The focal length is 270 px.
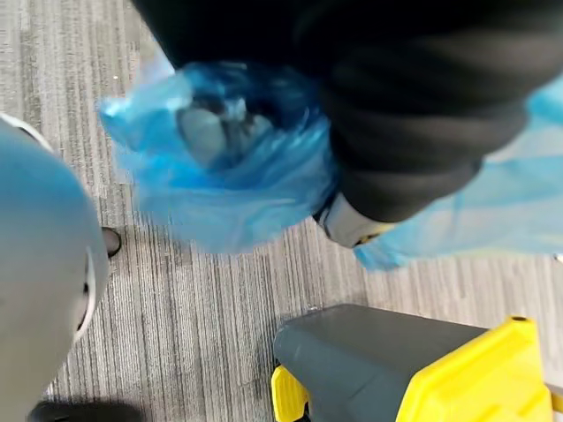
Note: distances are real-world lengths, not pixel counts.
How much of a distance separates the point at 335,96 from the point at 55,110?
0.636 m

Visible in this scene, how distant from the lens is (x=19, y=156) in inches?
6.34

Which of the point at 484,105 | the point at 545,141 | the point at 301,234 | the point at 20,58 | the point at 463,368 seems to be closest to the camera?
the point at 484,105

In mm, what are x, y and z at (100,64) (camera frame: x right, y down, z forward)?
(-356, -290, 548)

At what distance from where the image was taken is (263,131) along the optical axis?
0.257ft

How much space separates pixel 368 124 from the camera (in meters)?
0.061

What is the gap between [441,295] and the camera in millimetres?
1046

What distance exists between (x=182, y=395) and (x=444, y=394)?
507 mm

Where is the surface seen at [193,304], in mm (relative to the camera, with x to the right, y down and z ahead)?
(-191, 204, 586)

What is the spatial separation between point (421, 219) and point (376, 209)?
2.9cm

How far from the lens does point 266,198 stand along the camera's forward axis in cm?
8.6

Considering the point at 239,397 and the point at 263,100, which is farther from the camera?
the point at 239,397

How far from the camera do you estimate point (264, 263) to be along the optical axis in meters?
0.672

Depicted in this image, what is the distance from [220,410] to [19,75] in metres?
0.761

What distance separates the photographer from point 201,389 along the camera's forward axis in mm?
571

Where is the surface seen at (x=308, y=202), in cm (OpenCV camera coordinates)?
(0.9, -0.3, 9.2)

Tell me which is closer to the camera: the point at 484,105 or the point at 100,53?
the point at 484,105

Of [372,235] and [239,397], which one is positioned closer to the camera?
[372,235]

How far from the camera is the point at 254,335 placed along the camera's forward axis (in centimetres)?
63.8

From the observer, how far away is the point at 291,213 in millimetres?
93

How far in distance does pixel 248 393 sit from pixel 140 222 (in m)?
0.459

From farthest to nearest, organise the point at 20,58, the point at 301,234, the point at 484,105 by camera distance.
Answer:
the point at 301,234
the point at 20,58
the point at 484,105

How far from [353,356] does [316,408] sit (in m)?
0.179
